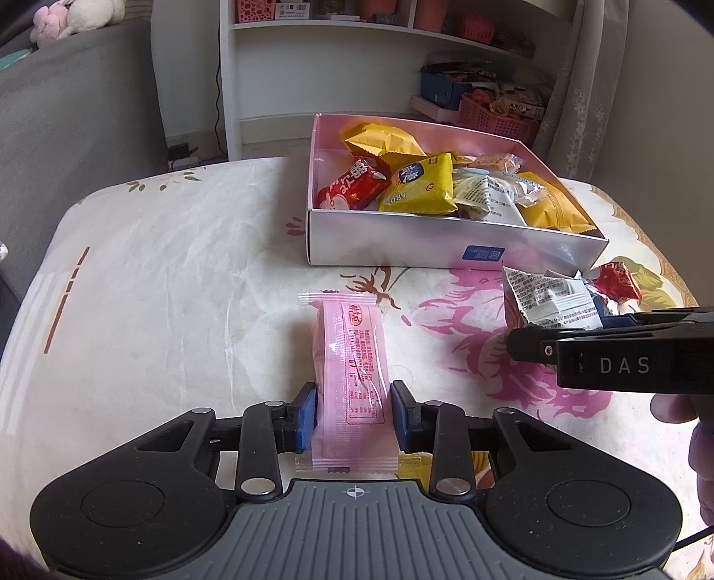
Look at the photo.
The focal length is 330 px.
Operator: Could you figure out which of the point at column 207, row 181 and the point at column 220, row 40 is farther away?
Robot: the point at column 220, row 40
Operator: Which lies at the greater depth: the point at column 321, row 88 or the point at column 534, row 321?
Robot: the point at column 321, row 88
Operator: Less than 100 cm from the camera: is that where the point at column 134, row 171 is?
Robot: yep
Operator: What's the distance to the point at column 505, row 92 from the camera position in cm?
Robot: 72.7 cm
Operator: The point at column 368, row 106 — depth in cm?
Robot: 103.1 cm
